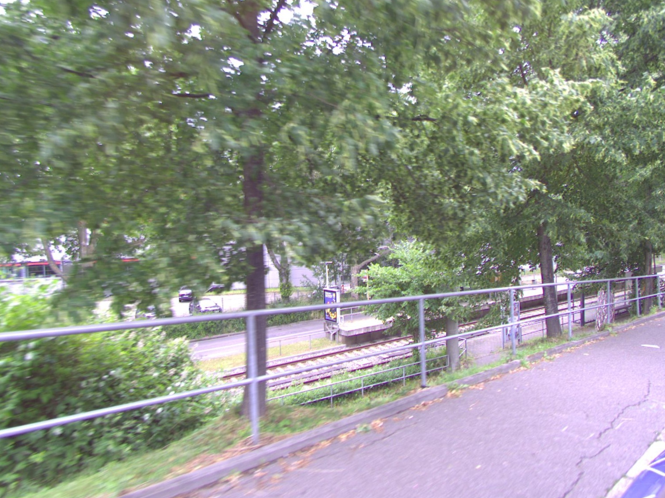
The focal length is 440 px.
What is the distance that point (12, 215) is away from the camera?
2605mm

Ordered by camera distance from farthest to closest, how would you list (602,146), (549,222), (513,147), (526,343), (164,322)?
(526,343) → (164,322) → (549,222) → (602,146) → (513,147)

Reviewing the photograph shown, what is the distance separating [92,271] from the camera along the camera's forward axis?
3.02 meters

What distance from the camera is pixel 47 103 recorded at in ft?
9.97

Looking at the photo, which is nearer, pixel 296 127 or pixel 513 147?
pixel 296 127

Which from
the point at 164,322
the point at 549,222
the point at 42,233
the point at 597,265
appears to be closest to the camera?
the point at 42,233

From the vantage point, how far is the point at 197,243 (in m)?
3.01

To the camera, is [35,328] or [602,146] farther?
[602,146]

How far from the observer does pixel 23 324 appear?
189 inches

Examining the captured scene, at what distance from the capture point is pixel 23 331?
499 cm

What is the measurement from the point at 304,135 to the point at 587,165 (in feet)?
29.4

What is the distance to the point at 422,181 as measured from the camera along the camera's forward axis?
4.93m

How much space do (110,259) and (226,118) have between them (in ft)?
4.57

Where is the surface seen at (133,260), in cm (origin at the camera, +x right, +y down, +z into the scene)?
(-149, 9, 322)

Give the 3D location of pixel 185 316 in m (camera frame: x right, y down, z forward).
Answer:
(-11.86, 5.22, 34.74)

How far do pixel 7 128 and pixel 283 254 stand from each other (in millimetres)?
1796

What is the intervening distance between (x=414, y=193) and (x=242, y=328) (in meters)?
29.3

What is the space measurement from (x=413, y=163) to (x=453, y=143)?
1190 millimetres

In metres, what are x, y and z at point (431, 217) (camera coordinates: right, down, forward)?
(1.02, -0.31, 4.63)

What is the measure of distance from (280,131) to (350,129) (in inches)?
17.5

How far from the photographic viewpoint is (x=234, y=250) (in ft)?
10.5

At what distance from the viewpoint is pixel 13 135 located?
2457 mm

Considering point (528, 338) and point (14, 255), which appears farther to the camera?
point (528, 338)
